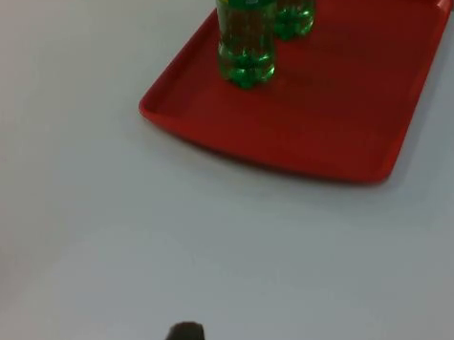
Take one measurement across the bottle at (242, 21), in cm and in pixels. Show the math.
Actual size ≈ 5.3 cm
Endpoints: (219, 21), (273, 21)
Apparent size = 273 − 219 = 54 px
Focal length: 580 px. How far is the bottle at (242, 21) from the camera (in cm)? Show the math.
Depth = focal length × actual size / apparent size = 580 × 5.3 / 54 = 56.9 cm
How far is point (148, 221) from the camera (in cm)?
50.2
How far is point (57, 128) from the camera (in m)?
0.58
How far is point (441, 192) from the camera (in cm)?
51.3
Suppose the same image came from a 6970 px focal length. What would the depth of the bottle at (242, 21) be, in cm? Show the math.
Depth = focal length × actual size / apparent size = 6970 × 5.3 / 54 = 684.1 cm
